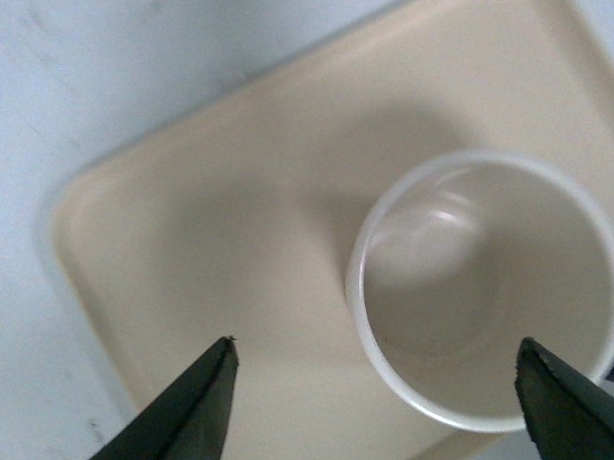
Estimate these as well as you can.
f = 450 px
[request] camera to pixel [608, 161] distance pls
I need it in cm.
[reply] ~24.5 centimeters
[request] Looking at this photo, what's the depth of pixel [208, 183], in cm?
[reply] ~24.3 centimeters
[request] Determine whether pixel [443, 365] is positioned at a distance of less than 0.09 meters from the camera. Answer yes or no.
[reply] no
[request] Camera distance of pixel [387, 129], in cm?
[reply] ~24.9 centimeters
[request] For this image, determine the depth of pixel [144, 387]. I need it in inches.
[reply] ~8.9 inches
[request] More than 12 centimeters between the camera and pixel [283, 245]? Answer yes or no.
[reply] yes
